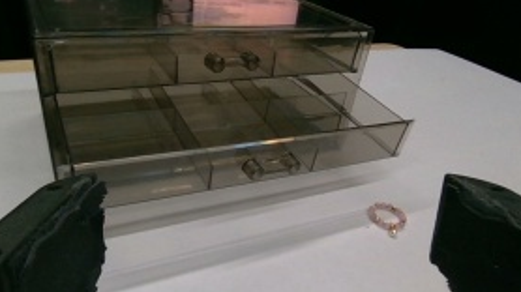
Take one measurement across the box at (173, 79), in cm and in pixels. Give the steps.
True size ≈ 23.1 cm
Edges: (42, 101), (366, 47)
Apparent size = sqrt((366 - 42)^2 + (101 - 47)^2) = 328 px
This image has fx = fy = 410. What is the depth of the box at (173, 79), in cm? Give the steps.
Depth = focal length * true size / apparent size = 410 * 23.1 / 328 = 28.9 cm
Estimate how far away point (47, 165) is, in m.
0.295
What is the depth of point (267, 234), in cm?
25.9
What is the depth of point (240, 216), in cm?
27.1
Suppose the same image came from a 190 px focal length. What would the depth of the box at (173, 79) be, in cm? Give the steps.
Depth = focal length * true size / apparent size = 190 * 23.1 / 328 = 13.4 cm
